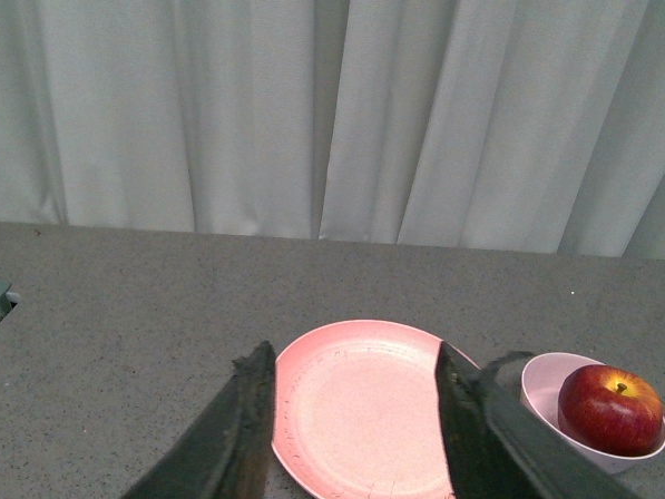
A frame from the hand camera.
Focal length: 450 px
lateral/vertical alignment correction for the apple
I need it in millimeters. right by 247 mm, then down by 219 mm
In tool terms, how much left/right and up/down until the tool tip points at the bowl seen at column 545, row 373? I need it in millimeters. right by 239 mm, then down by 255 mm
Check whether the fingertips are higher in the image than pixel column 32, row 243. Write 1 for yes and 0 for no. 0
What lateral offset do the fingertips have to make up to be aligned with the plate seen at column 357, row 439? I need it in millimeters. right by 35 mm
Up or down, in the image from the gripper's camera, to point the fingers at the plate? down
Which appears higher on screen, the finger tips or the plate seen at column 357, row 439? the finger tips
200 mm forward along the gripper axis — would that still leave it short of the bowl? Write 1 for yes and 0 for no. 1
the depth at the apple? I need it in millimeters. 375 mm
